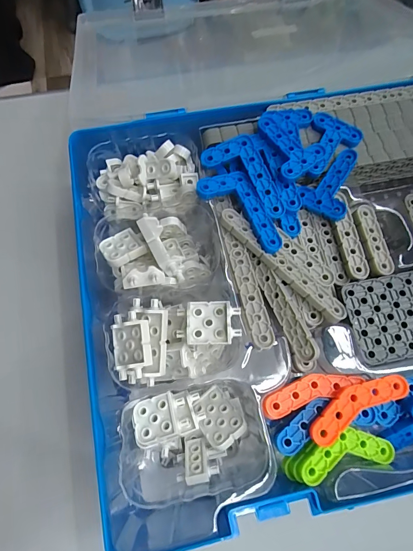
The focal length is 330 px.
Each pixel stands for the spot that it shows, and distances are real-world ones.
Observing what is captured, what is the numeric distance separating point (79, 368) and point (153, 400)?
0.307 ft

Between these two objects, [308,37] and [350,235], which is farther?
[308,37]

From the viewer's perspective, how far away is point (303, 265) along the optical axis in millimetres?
209

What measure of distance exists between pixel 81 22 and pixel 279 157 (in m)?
0.342

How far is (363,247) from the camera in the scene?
21.4 cm

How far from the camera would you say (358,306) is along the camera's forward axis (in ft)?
0.664

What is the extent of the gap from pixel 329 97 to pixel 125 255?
0.631 feet

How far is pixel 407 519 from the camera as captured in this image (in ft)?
0.738

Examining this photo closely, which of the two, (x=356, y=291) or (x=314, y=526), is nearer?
(x=356, y=291)

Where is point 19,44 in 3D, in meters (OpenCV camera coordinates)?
(-0.631, -0.782, 1.111)

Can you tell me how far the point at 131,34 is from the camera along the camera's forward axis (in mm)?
403

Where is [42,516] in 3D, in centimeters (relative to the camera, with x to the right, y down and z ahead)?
(-11.1, 16.3, 22.2)

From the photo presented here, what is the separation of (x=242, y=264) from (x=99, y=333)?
0.319 feet

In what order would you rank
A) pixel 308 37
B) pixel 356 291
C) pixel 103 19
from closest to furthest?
1. pixel 356 291
2. pixel 103 19
3. pixel 308 37

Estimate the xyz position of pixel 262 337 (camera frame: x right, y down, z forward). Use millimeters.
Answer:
(32, 36, 188)

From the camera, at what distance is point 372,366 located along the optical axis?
191mm

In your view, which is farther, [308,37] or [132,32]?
[308,37]

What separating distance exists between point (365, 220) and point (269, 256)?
7.2cm

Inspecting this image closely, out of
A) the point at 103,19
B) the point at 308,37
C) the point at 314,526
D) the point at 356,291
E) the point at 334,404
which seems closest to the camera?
the point at 334,404

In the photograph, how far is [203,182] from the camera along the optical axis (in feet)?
0.707

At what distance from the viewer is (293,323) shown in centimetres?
19.5

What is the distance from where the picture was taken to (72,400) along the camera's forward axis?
0.257 metres

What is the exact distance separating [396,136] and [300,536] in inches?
11.38
